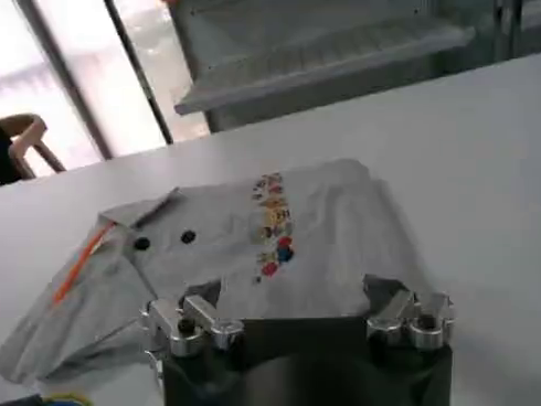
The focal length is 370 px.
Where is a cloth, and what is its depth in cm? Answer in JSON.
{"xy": [279, 237], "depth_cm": 30.5}
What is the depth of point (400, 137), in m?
0.44
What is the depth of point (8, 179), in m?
1.72
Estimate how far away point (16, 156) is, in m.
1.37
